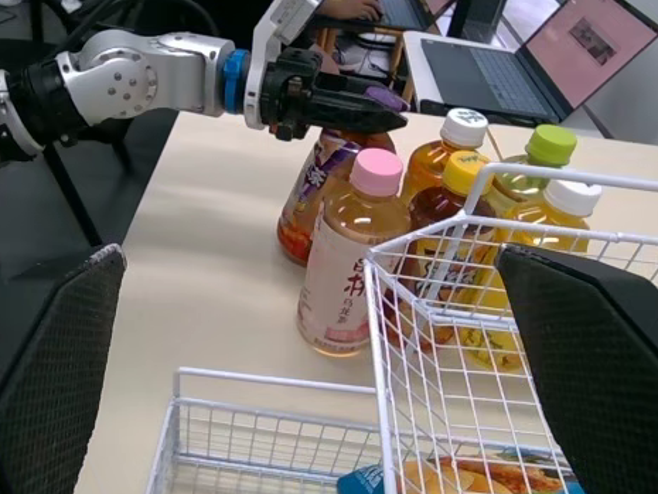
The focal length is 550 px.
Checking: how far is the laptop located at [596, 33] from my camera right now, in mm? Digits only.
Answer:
1183
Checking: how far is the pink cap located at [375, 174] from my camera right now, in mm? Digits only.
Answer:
346
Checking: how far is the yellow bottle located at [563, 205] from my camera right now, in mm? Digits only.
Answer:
355
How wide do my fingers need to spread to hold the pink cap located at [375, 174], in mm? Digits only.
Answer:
29
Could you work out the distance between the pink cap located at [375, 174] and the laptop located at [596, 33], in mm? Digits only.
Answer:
1118
